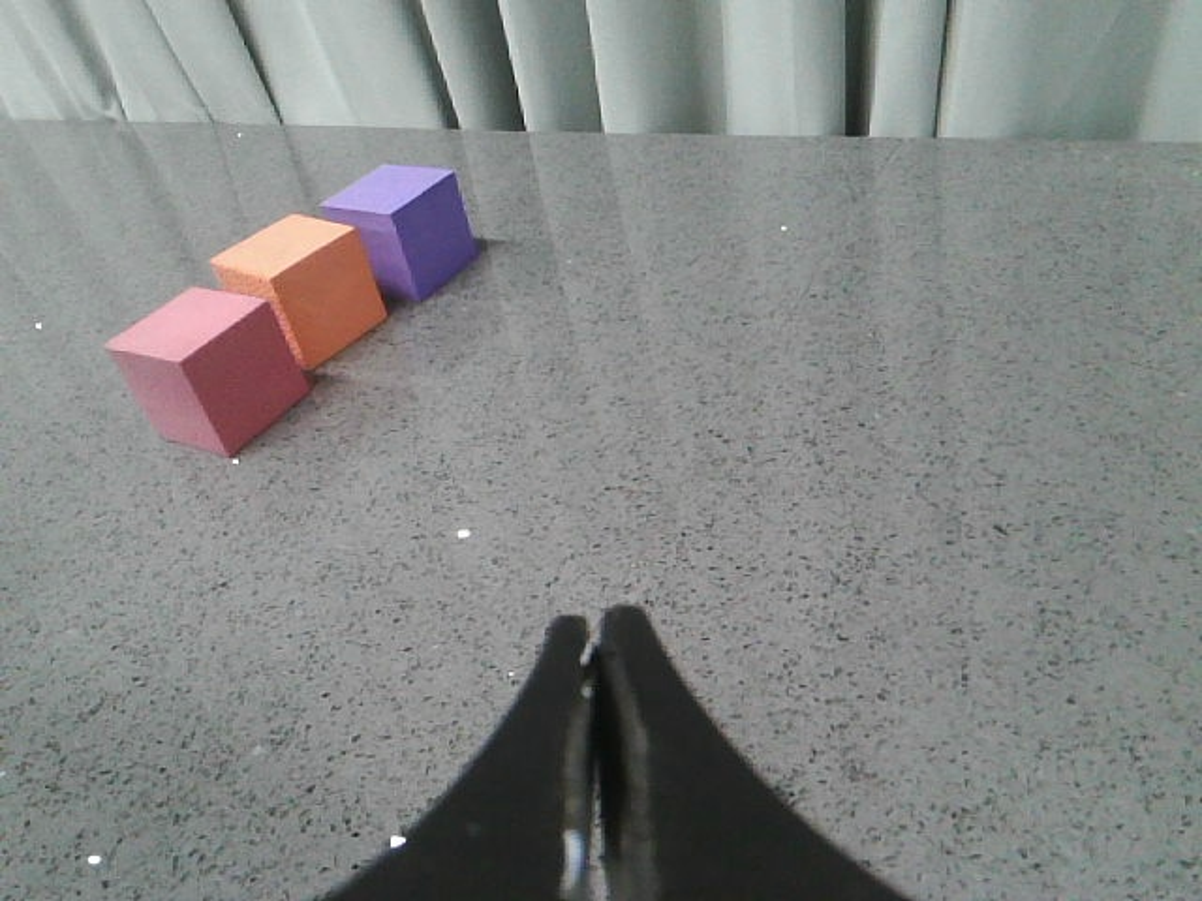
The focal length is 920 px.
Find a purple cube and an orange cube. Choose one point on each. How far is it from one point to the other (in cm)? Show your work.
Purple cube: pixel (406, 214), depth ≈ 54.3 cm
Orange cube: pixel (307, 263), depth ≈ 50.6 cm
Offset across the image ≈ 5.8 cm
Depth offset = 54.3 − 50.6 = 3.7 cm
Total distance = √(offset across the image² + depth offset²) = √(5.8² + 3.7²) = 6.9 cm
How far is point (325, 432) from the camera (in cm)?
47.5
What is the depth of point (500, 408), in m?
0.464
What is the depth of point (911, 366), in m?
0.431
